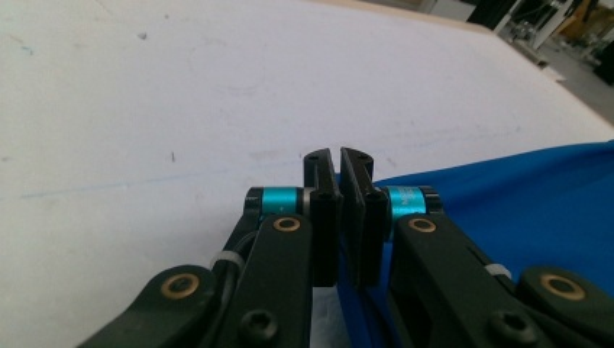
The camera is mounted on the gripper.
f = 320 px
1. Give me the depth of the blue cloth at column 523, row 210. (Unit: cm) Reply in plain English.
The blue cloth at column 523, row 210 has a depth from the camera of 20.9 cm.
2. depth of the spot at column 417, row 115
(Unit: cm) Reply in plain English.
Measured from the camera, the spot at column 417, row 115 is 25.0 cm away.
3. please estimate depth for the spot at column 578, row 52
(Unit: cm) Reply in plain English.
The spot at column 578, row 52 lies at roughly 375.6 cm from the camera.
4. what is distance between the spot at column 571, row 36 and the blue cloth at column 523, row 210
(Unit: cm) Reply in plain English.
The 3D distance between the spot at column 571, row 36 and the blue cloth at column 523, row 210 comes to 493.1 cm.
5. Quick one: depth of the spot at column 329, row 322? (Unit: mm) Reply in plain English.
The z-distance from the camera to the spot at column 329, row 322 is 112 mm.
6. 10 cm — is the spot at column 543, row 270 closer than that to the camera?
yes
